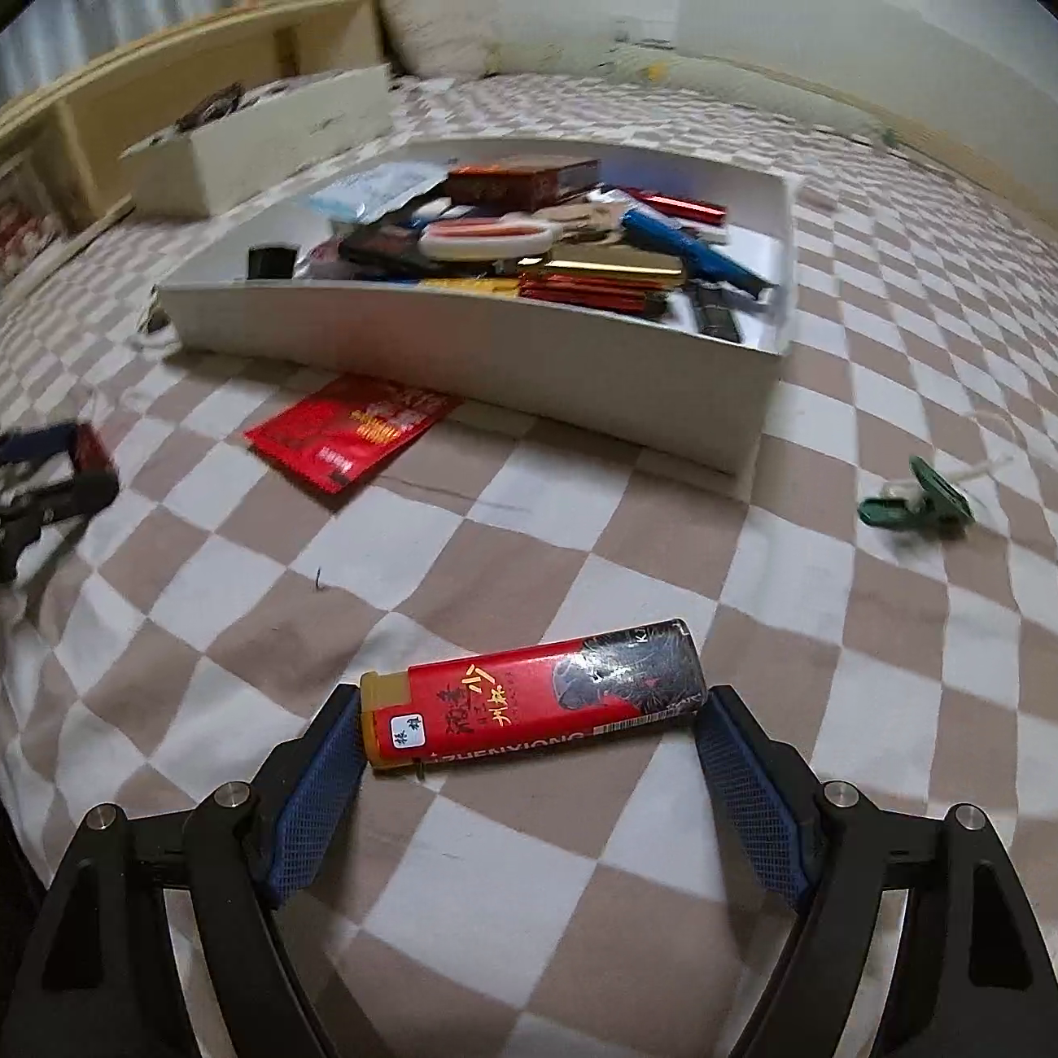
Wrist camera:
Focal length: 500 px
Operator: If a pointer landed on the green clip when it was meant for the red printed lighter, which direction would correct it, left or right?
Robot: left
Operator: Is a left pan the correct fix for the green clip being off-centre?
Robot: no
